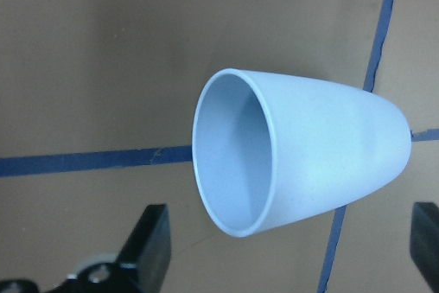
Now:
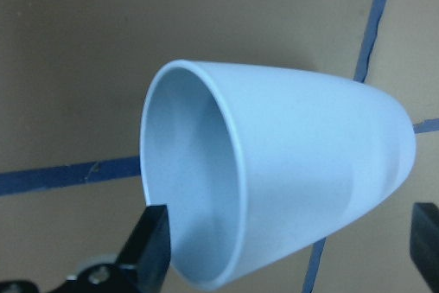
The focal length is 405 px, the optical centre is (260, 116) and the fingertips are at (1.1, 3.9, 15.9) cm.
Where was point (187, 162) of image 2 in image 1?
[228, 150]
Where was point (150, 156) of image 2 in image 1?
[200, 145]
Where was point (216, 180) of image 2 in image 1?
[250, 165]
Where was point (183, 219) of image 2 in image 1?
[225, 193]
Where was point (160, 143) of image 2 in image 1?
[209, 133]
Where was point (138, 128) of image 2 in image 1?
[192, 122]
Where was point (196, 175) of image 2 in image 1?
[235, 162]
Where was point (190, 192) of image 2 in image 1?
[230, 175]
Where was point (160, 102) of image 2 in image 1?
[210, 102]
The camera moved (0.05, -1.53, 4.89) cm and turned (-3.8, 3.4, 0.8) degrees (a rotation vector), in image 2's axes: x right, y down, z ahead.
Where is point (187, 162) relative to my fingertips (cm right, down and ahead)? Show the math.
Match in image 1: (228, 150)
Lens distortion: small
With the camera's turn undone = (228, 150) rotated by (3.8, -3.4, -0.8) degrees = (204, 124)
Disparity in y = 124 - 162 = -38 px
Pixels from centre = 124 - 116 = 8 px
Depth = (focal length * move down - pixels from centre * move ahead) / disparity = (405 * (-1.53) - 8 * 4.89) / (-38) = (-619.65 - 39.12) / (-38) = -658.77 / (-38) = 17.3 cm
Right of the camera = (x - centre x) * depth / focal length = (187 - 260) * 17.3 / 405 = -3.1 cm
Down from the camera = (y - centre y) * depth / focal length = (162 - 116) * 17.3 / 405 = 2.0 cm
Offset = (right, down, depth) - fingertips = (-3.1, 2.0, 17.3) - (1.1, 3.9, 15.9) = (-4.2, -1.9, 1.4) cm
Between the fingers? no
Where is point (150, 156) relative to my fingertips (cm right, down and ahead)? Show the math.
Match in image 1: (200, 145)
Lens distortion: small
With the camera's turn undone = (200, 145) rotated by (3.8, -3.4, -0.8) degrees = (176, 119)
Disparity in y = 119 - 156 = -37 px
Pixels from centre = 119 - 116 = 3 px
Depth = (focal length * move down - pixels from centre * move ahead) / disparity = (405 * (-1.53) - 3 * 4.89) / (-37) = (-619.65 - 14.67) / (-37) = -634.32 / (-37) = 17.1 cm
Right of the camera = (x - centre x) * depth / focal length = (150 - 260) * 17.1 / 405 = -4.6 cm
Down from the camera = (y - centre y) * depth / focal length = (156 - 116) * 17.1 / 405 = 1.7 cm
Offset = (right, down, depth) - fingertips = (-4.6, 1.7, 17.1) - (1.1, 3.9, 15.9) = (-5.7, -2.2, 1.2) cm
Between the fingers? no
